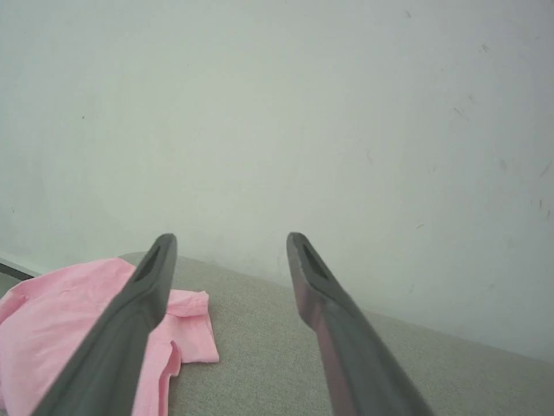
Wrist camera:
### Of the spot at pixel [173, 82] and the spot at pixel [393, 379], which has the smaller depth?
the spot at pixel [393, 379]

### how far apart the spot at pixel [287, 89] and the spot at pixel [495, 205]
roughly 409 mm

### How far apart, point to point, are the spot at pixel [494, 218] and the spot at pixel [393, 379]?
roughly 573 mm

### From where this photo was taken, how far away is the spot at pixel [495, 205]?
roughly 508 mm

### how far away is the spot at pixel [94, 145] from the camera in this shot
roughly 663 mm

### Work out how far the spot at pixel [287, 89] is from the camera's viewpoint.
roughly 532 mm

### Estimate the distance from the camera to the spot at pixel [494, 218].
roughly 513 mm

### Find the distance between the spot at pixel [94, 145] and the spot at pixel [173, 82].
roughly 277 mm

